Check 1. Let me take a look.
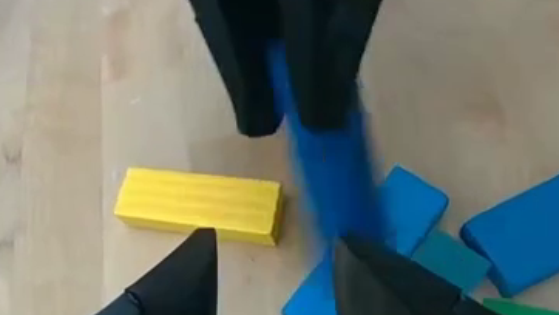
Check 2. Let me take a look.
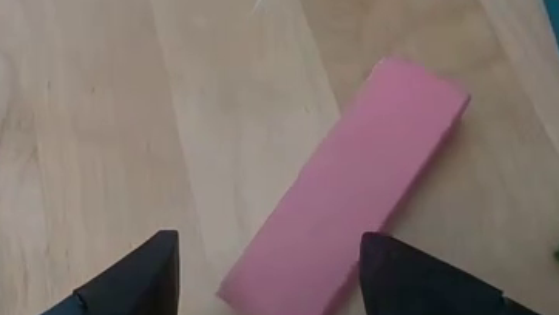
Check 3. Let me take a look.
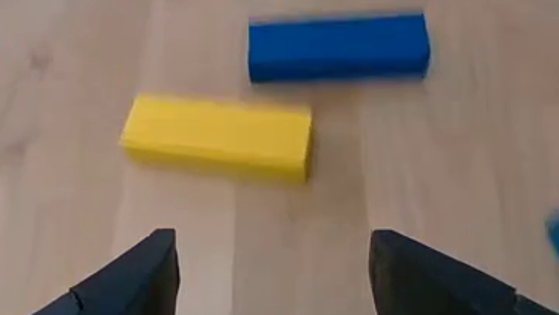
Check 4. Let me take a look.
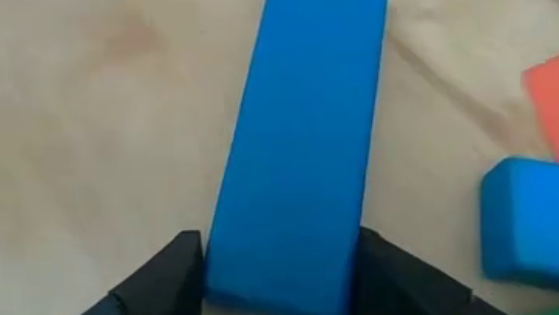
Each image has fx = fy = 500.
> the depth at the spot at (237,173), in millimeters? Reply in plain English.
104 mm, roughly.
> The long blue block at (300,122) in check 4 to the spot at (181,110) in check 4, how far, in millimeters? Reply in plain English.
Estimated: 33 mm.
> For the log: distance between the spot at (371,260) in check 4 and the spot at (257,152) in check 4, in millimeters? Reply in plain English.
About 32 mm, straight-line.
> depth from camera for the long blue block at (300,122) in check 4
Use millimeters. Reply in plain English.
Close to 109 mm.
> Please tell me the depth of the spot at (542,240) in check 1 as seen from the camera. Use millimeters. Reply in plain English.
Maybe 187 mm.
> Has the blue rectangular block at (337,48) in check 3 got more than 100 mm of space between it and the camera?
Yep.
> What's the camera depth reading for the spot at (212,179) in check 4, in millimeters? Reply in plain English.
It's 117 mm away.
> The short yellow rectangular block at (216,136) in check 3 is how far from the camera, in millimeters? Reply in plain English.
188 mm or so.
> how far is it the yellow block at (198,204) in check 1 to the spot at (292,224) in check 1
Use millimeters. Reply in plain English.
It comes to 41 mm.
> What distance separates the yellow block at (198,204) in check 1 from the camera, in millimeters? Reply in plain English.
The depth is 212 mm.
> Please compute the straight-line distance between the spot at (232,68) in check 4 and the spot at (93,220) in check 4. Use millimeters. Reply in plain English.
Around 52 mm.
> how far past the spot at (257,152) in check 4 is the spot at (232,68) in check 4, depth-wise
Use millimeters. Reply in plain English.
by 24 mm
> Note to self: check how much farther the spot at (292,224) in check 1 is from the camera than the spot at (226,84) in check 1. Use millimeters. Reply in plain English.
Roughly 83 mm farther from the camera.
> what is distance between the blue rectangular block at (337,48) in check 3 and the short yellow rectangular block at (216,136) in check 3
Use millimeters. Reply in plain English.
Approximately 60 mm.
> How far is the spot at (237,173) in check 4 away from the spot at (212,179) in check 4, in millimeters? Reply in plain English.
Around 15 mm.
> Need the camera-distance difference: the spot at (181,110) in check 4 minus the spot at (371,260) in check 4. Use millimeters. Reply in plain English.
The gap is 33 mm.
